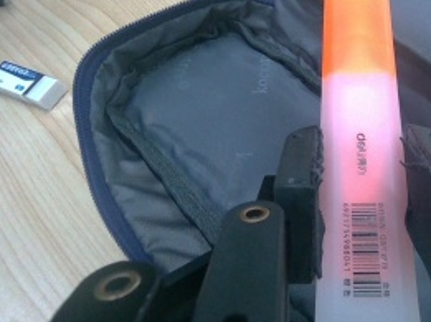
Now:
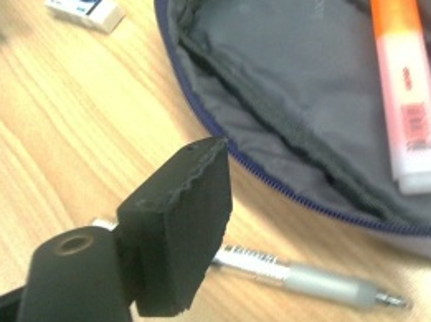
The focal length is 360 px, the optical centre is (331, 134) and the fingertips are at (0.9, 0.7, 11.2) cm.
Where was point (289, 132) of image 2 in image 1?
[210, 226]
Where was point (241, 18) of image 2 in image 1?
[179, 95]
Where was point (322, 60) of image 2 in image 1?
[260, 140]
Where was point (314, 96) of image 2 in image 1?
[245, 182]
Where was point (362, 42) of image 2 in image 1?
[305, 120]
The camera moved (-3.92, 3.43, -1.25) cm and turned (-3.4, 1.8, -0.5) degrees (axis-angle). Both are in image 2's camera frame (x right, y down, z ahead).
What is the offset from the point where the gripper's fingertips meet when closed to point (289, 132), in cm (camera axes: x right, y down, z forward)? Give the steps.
In image 1: (210, 226)
Lens distortion: small
Without the rotation = (210, 226) rotated by (3.4, -1.8, 0.5) degrees = (198, 203)
Shift in x = 198 - 289 = -91 px
Pixels from centre = 198 - 331 = -133 px
Depth = (focal length × move right - pixels from centre × move ahead) / shift = (360 × (-3.92) - (-133) × (-1.25)) / (-91) = (-1411.2 - 166.25) / (-91) = -1577.45 / (-91) = 17.3 cm
Right of the camera = (x - centre x) × depth / focal length = (289 - 331) × 17.3 / 360 = -2.0 cm
Down from the camera = (y - centre y) × depth / focal length = (132 - 134) × 17.3 / 360 = -0.1 cm
From the fingertips = (right, down, depth) - fingertips = (-2.0, -0.1, 17.3) - (0.9, 0.7, 11.2) = (-2.9, -0.8, 6.1) cm
If I closed now, would that point be between the fingertips? no
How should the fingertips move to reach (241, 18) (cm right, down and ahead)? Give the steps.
In image 1: (179, 95)
Lens distortion: small
Without the rotation = (179, 95) rotated by (3.4, -1.8, 0.5) degrees = (165, 71)
Shift in x = 165 - 241 = -76 px
Pixels from centre = 165 - 331 = -166 px
Depth = (focal length × move right - pixels from centre × move ahead) / shift = (360 × (-3.92) - (-166) × (-1.25)) / (-76) = (-1411.2 - 207.5) / (-76) = -1618.7 / (-76) = 21.3 cm
Right of the camera = (x - centre x) × depth / focal length = (241 - 331) × 21.3 / 360 = -5.3 cm
Down from the camera = (y - centre y) × depth / focal length = (18 - 134) × 21.3 / 360 = -6.9 cm
From the fingertips = (right, down, depth) - fingertips = (-5.3, -6.9, 21.3) - (0.9, 0.7, 11.2) = (-6.2, -7.6, 10.1) cm
If I closed now, would that point be between the fingertips? no
